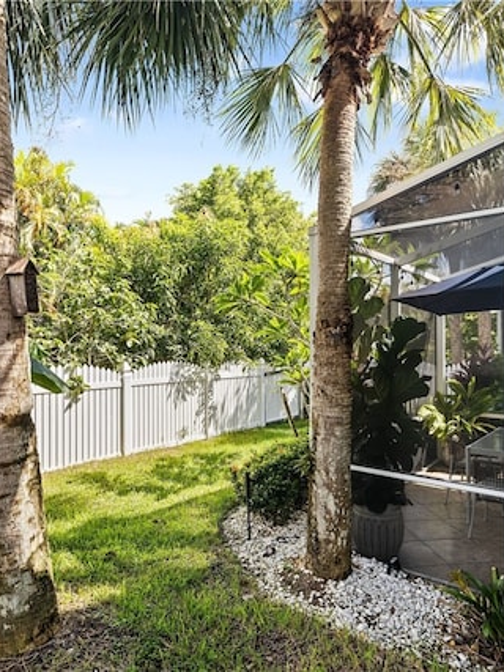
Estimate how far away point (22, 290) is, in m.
2.672
